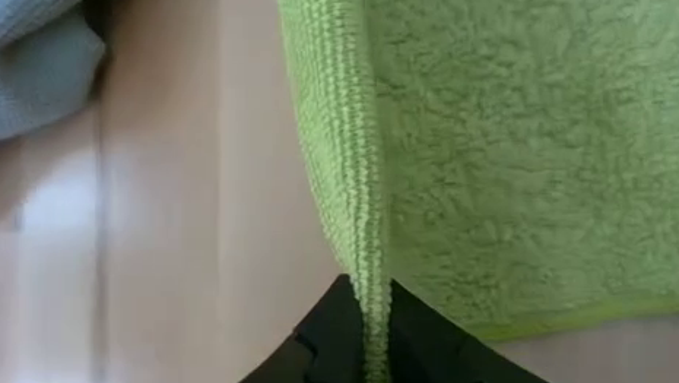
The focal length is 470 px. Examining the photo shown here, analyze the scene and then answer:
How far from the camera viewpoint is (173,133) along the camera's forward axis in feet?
0.490

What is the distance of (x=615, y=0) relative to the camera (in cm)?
10.9

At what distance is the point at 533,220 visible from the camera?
0.111 m

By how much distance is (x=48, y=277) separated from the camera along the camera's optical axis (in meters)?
0.164

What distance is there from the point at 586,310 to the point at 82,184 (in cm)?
15.7

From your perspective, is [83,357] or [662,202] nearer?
[662,202]

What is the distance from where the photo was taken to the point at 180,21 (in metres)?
0.151

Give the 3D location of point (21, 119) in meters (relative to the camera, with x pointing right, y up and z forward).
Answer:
(-0.101, 0.023, 0.146)

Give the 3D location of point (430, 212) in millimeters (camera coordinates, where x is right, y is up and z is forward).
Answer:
(21, -5, 114)

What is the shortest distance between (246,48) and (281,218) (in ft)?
0.171

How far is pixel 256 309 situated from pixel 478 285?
63mm

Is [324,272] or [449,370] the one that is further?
[324,272]

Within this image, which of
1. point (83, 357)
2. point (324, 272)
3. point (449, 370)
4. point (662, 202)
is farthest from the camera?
point (83, 357)

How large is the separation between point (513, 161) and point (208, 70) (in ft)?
0.305

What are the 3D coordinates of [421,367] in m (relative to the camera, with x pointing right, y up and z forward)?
(0.011, -0.025, 0.065)

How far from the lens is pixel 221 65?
5.70 inches

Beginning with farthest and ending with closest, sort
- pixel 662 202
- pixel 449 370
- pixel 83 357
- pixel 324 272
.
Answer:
1. pixel 83 357
2. pixel 324 272
3. pixel 662 202
4. pixel 449 370

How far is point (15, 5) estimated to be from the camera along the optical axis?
0.437ft

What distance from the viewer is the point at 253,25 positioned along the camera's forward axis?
0.465ft

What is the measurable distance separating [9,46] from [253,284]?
10.1 centimetres

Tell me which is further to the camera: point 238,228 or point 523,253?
point 238,228

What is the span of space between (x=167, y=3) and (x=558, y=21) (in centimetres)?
11.6

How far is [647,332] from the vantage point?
105 mm
